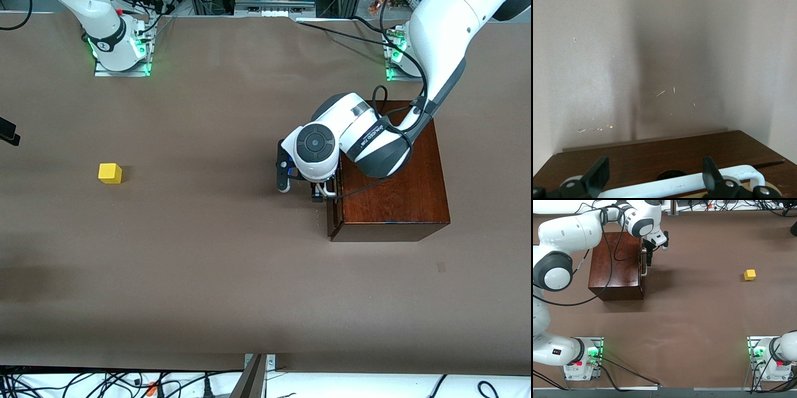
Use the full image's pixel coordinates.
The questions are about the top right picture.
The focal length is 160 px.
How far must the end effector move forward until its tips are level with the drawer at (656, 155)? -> 2.9 inches.
